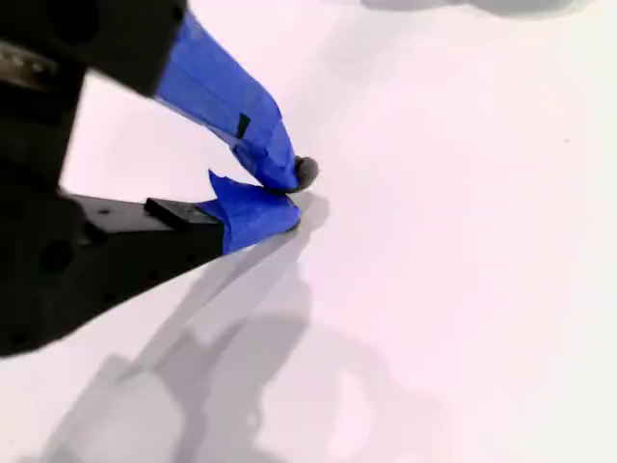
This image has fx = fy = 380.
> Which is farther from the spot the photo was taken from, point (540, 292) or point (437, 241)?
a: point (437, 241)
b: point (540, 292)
a
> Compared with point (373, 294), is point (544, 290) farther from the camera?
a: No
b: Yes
a
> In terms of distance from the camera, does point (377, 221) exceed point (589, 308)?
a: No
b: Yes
b
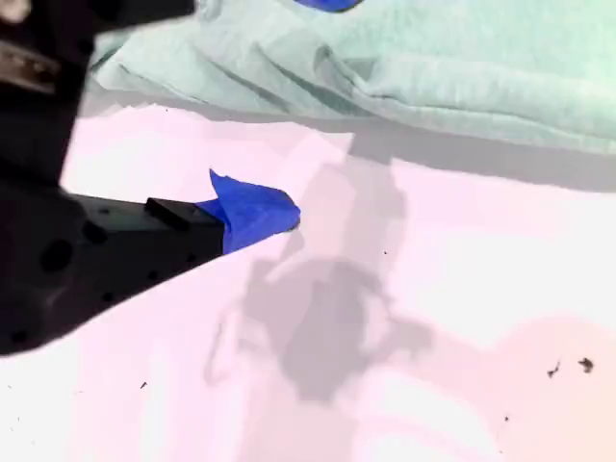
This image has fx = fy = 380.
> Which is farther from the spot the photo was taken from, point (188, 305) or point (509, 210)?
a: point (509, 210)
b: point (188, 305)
b
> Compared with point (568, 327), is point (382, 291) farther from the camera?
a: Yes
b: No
a
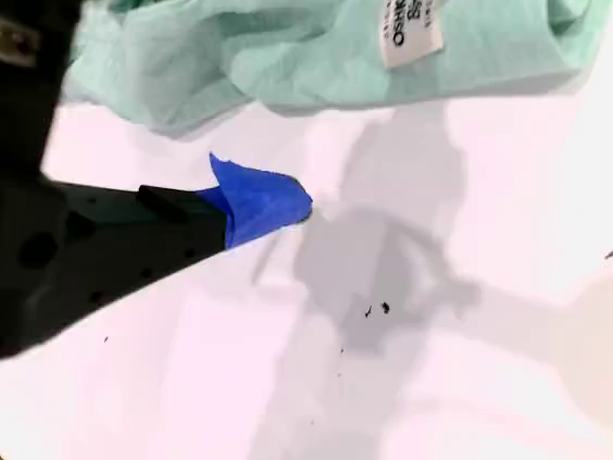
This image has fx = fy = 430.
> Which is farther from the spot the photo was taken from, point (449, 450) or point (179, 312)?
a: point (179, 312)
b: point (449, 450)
a
